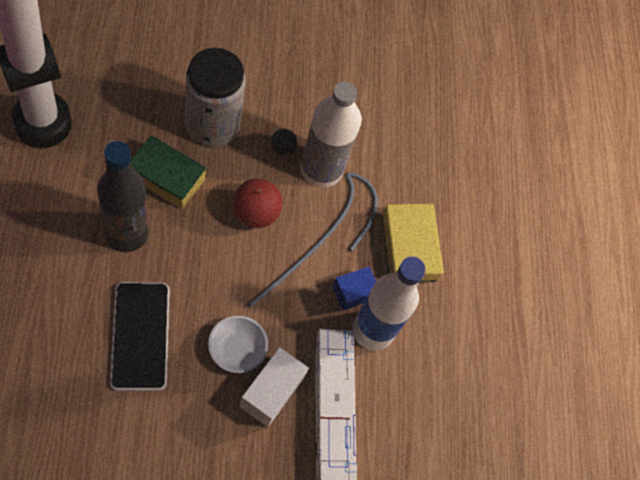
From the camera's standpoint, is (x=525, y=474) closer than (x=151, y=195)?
Yes

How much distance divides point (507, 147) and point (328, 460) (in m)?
0.57

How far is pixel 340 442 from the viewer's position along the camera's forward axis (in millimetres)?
1161

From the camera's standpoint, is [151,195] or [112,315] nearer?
[112,315]

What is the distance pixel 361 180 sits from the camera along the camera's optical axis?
4.454 feet

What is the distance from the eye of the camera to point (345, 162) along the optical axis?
1302 mm

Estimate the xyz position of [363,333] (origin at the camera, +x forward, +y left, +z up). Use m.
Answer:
(1.221, -0.058, -0.125)

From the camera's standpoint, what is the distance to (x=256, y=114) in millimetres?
1380

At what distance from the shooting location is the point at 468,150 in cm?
140.9

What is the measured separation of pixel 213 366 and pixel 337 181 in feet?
1.09

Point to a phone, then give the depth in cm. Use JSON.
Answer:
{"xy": [140, 337], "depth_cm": 120.8}

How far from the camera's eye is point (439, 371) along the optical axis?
1.26 meters

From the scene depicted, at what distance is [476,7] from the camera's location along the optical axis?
1524 millimetres

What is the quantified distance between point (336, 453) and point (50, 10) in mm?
798

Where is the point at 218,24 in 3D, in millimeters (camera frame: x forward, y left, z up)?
(1435, 160, 339)

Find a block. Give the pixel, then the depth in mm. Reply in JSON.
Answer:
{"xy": [353, 287], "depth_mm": 1251}

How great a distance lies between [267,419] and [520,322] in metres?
0.40

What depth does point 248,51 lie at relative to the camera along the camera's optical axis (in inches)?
56.03
